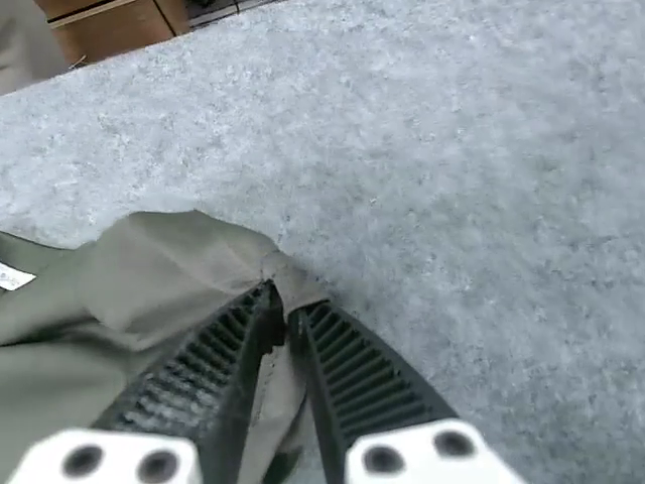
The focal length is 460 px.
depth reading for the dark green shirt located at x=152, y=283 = 0.157 m
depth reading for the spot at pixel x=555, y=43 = 0.207 m
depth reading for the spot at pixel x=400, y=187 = 0.205 m
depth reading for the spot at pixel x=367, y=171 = 0.209 m
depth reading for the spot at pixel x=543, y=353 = 0.178 m
